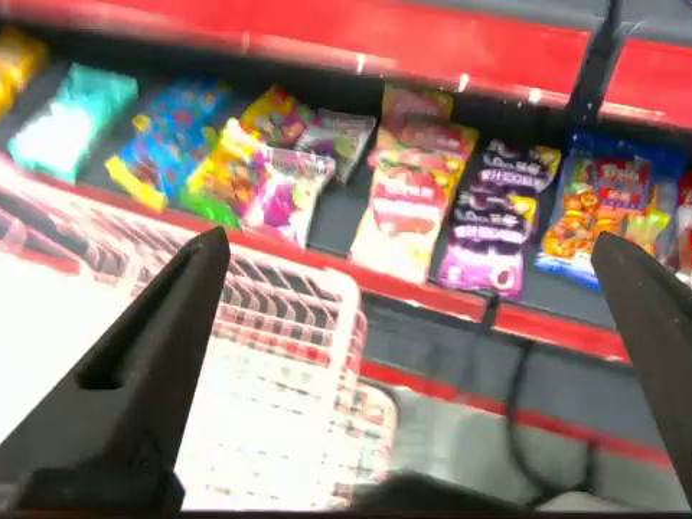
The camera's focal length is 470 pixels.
[request] Is the distance from the camera to the surface at (586, 469) smaller than the distance from the camera to the surface at (398, 274)?
[reply] no
[request] Are the camera and the surface at (414, 329) separated by more than 2 meters?
[reply] no
[request] Which is closer to the camera if you compare the surface at (359, 251) and the surface at (372, 139)?
[reply] Between the surface at (372, 139) and the surface at (359, 251), the nearer to the camera turns out to be the surface at (359, 251).
[request] Camera-to-surface at (430, 286) range?
[reply] The scene depth at the surface at (430, 286) is 0.665 meters.
[request] Please report the distance between the lens and the surface at (113, 55).
[reply] The image puts the surface at (113, 55) at a depth of 1.015 meters.
[request] How far apart, point to point, are the surface at (586, 469) and the surface at (414, 329)?
[reply] The direct distance between the surface at (586, 469) and the surface at (414, 329) works out to 0.489 meters.
[request] For the log: distance between the surface at (430, 286) and the surface at (372, 139)?
[reply] Measured in 3D, the distance from the surface at (430, 286) to the surface at (372, 139) is 0.298 meters.
